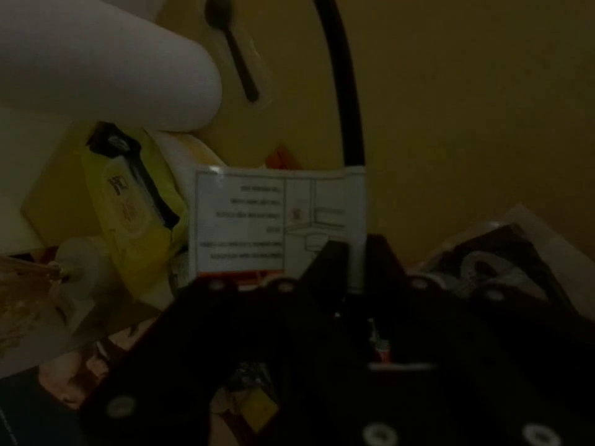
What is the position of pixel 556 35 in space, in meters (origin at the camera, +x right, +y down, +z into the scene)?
(0.217, -0.158, 0.397)

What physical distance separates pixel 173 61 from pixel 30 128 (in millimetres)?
370

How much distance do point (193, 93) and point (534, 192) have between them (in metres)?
0.35

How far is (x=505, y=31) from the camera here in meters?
0.41

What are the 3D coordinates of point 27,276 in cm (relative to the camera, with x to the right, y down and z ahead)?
(-32.1, 6.4, 52.3)

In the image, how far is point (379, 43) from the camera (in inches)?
17.93

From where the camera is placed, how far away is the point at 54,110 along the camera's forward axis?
0.39 m

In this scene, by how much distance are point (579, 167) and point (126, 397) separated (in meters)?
0.41

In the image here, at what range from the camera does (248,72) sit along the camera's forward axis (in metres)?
0.52

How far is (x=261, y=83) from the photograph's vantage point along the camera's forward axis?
51.3 centimetres

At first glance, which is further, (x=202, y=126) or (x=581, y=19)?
(x=202, y=126)

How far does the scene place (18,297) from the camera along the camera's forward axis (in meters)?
0.50

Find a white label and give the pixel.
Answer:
(243,217)

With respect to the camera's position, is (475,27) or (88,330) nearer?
(475,27)

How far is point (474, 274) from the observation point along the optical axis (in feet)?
1.32

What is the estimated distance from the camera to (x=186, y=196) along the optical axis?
0.52m

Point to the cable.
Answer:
(348, 105)

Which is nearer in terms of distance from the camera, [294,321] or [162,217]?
[294,321]

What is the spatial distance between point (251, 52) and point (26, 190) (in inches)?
17.46
